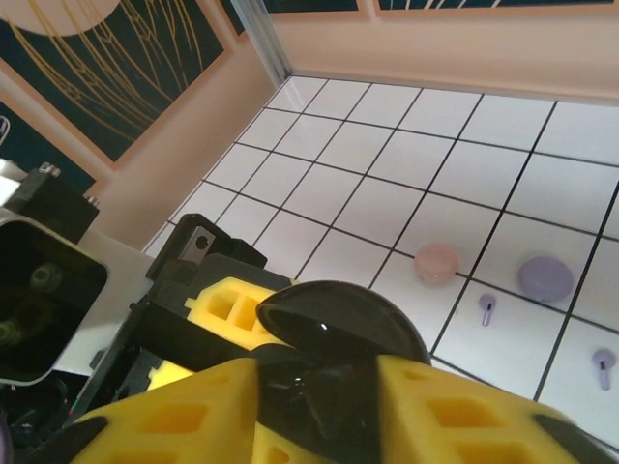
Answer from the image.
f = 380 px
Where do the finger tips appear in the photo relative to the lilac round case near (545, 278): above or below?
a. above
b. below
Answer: b
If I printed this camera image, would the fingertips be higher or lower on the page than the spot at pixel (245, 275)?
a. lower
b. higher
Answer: a
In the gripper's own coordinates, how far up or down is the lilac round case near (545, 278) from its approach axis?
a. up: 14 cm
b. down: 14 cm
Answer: b
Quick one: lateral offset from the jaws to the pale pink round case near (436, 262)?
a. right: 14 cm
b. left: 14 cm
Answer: a
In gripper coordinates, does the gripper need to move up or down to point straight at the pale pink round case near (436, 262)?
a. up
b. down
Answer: b
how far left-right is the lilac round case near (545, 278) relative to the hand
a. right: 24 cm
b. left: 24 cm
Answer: a
